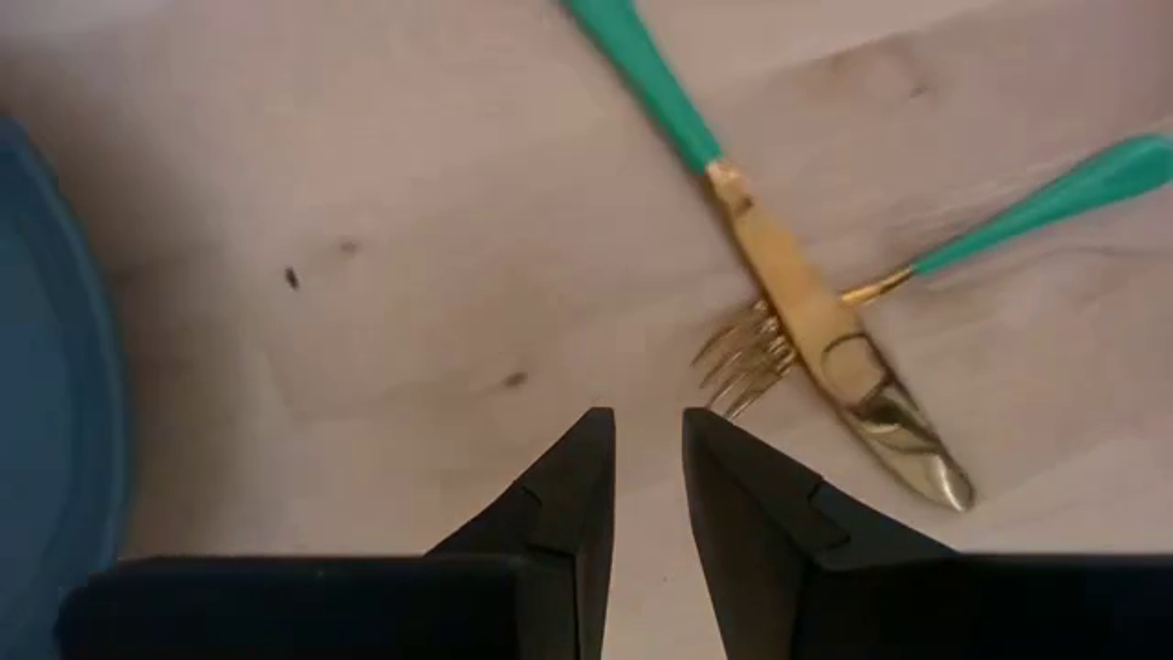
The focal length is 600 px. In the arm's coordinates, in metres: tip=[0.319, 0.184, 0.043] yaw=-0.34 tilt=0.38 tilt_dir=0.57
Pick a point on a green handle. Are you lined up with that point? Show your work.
Green handle: at (653, 72)
Spot straight below the gripper: (588, 400)
Offset right in the image ≈ 0.016 m
Offset up in the image ≈ 0.082 m
Image right, in the arm's axes = (cos(yaw), sin(yaw)) = (cos(-0.34), sin(-0.34)) = (0.943, -0.333)
Image up, in the arm's axes = (-sin(yaw), cos(yaw)) = (0.333, 0.943)
Move = offset right × image right + offset up × image up = 0.016 × (0.943, -0.333) + 0.082 × (0.333, 0.943) = (0.042, 0.072) m
New position = tip + move = (0.319, 0.184) + (0.042, 0.072) = (0.361, 0.256) m
Length of the move = √(0.042² + 0.072²) = 0.083 m
Lined up (within 0.02 m)? 0.083 ≥ 0.02, so no
